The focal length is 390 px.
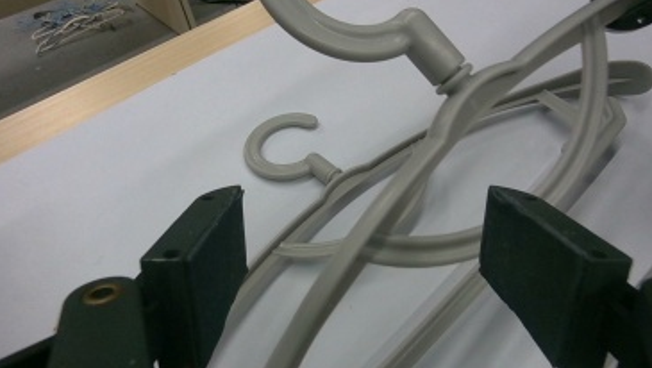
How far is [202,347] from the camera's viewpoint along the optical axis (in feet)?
0.240

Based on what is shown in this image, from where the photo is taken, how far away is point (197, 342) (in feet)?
0.236

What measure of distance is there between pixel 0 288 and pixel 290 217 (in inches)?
6.88

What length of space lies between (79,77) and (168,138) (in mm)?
1600

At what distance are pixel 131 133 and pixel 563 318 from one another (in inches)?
12.34

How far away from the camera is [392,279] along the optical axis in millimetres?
211

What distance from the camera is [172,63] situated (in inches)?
15.47

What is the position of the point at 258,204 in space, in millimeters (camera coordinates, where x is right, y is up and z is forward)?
(-44, -13, 251)

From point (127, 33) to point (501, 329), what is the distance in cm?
201.1

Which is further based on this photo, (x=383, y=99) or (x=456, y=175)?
(x=383, y=99)

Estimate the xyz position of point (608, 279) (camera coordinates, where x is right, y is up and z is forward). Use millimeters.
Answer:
(50, -17, 67)

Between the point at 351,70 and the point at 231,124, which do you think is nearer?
the point at 231,124

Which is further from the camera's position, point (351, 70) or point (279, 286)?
point (351, 70)

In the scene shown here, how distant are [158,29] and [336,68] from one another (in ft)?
5.685

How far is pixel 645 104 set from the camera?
274mm

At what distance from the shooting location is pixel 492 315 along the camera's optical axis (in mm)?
194

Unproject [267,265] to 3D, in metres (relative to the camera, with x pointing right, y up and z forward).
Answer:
(-0.033, -0.045, 0.216)

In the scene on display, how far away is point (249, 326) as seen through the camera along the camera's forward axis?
20.2cm

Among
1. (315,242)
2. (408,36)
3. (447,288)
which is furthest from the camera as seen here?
(315,242)

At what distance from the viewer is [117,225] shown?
25.1cm

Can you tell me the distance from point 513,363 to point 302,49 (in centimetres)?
29.6

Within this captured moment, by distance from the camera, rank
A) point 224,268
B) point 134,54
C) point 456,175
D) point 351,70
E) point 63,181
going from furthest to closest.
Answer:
1. point 134,54
2. point 351,70
3. point 63,181
4. point 456,175
5. point 224,268

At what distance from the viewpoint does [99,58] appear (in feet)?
5.423
